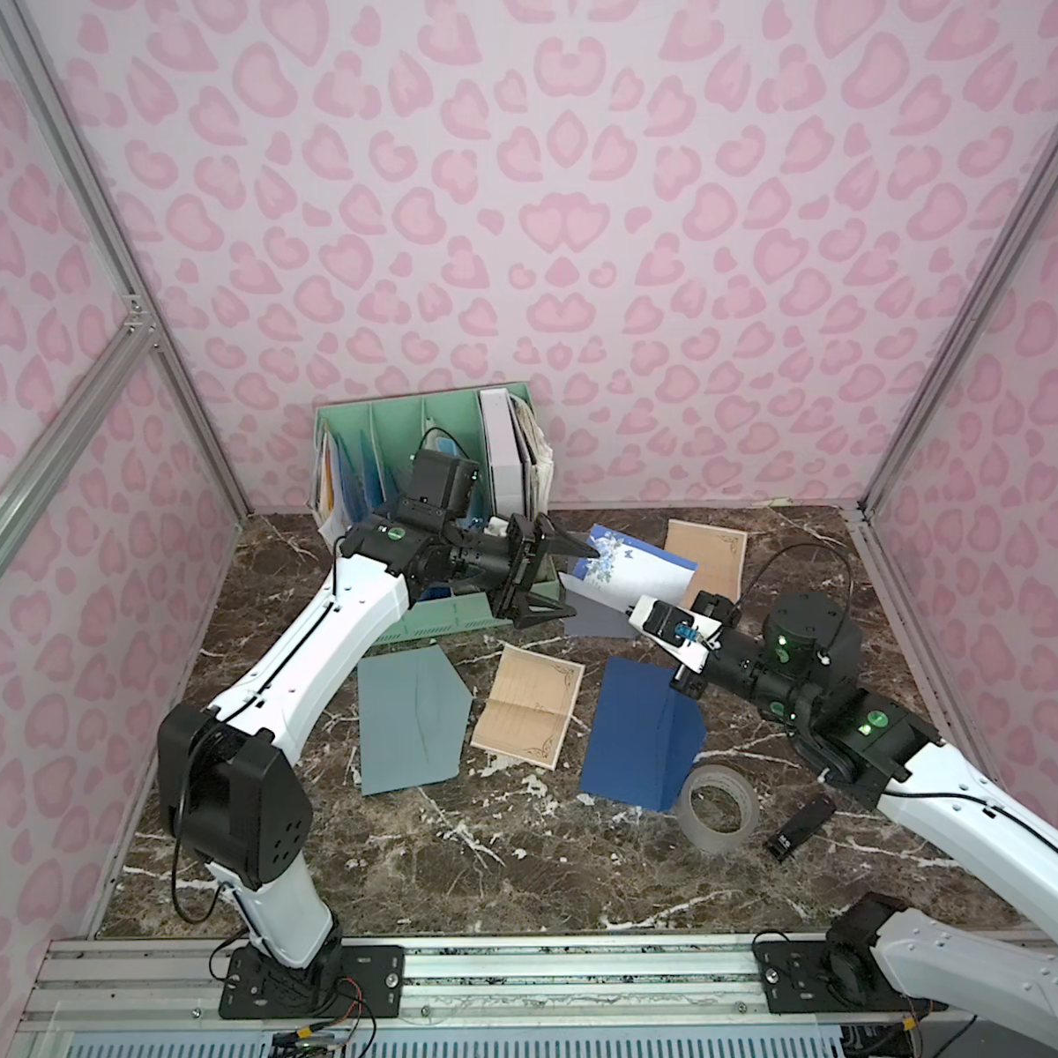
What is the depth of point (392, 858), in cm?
84.3
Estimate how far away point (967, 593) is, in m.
1.022
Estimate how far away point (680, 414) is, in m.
1.128
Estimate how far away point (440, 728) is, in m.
0.953
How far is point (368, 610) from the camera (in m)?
0.541
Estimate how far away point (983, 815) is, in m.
0.474
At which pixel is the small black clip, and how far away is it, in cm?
(800, 830), 83.0 cm
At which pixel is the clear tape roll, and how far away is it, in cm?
(716, 808), 87.9 cm
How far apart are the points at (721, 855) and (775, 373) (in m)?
0.735
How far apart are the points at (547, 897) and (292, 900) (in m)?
0.350
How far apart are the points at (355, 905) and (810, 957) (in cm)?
53.8
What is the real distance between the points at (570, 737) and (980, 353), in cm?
83.3
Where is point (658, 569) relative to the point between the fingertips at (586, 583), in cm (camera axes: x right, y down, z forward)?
8.1, -1.6, 0.3
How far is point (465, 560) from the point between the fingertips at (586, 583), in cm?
14.6
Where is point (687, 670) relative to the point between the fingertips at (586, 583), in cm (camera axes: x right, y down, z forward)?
8.4, 7.9, -11.6
